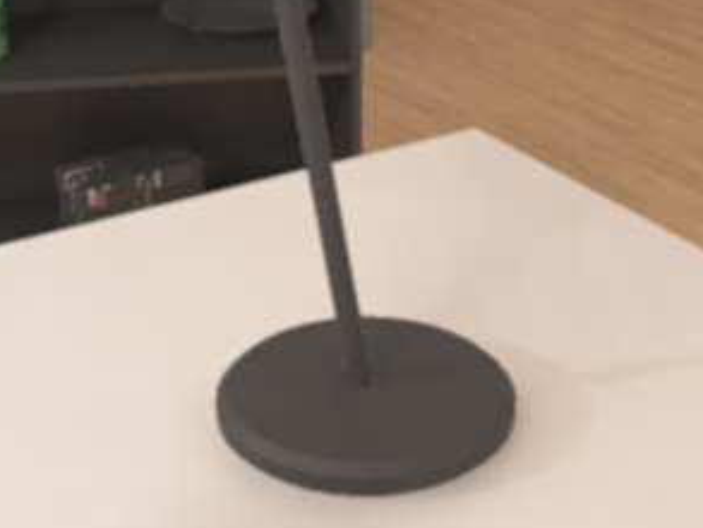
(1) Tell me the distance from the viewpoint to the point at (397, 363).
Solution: 756 millimeters
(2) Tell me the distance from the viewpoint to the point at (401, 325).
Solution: 790 millimeters
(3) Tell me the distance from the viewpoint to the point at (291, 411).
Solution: 719 millimeters
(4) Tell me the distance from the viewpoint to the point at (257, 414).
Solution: 717 millimeters
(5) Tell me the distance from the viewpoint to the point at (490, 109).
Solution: 2874 millimeters
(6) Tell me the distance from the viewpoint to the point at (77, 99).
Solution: 1540 millimeters
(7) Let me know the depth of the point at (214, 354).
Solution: 802 millimeters
